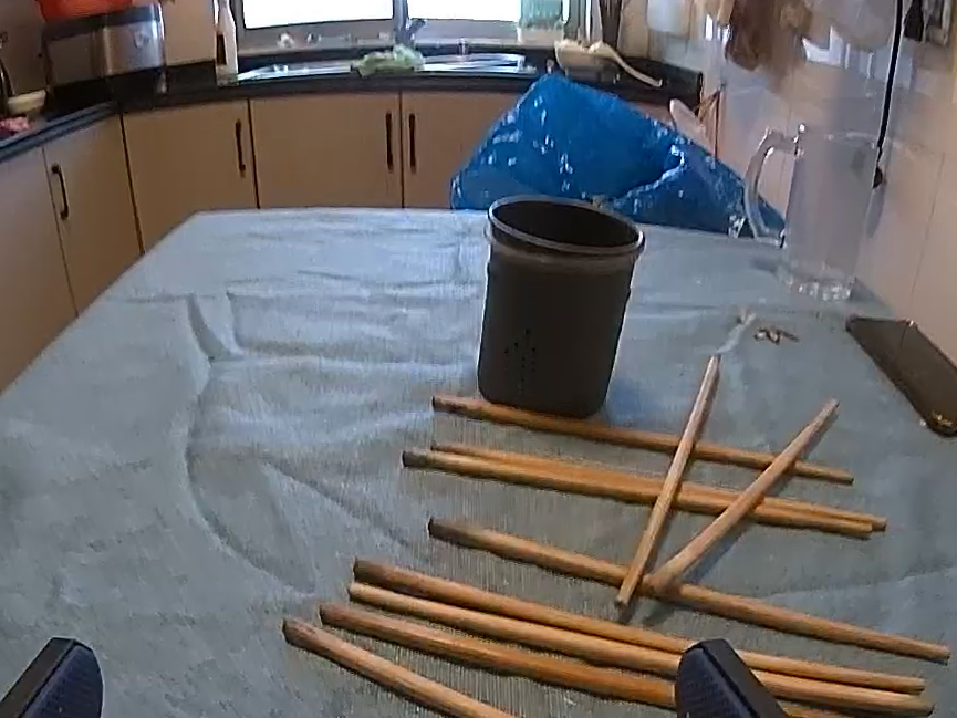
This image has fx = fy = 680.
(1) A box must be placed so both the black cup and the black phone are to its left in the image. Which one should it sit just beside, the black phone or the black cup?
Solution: the black phone
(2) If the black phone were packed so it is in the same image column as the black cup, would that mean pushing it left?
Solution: yes
